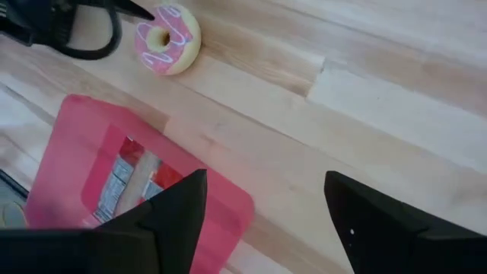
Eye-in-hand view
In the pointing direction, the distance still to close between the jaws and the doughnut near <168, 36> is 21.7cm.
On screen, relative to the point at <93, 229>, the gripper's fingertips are higher.
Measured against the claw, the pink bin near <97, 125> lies left.
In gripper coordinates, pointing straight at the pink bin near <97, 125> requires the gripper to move down.
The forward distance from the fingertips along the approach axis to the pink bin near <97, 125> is 22.2cm.
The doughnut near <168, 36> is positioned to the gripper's left.
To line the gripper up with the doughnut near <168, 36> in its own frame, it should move 10.0cm to the left and 6.6cm up.
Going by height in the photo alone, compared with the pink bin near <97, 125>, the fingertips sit lower.
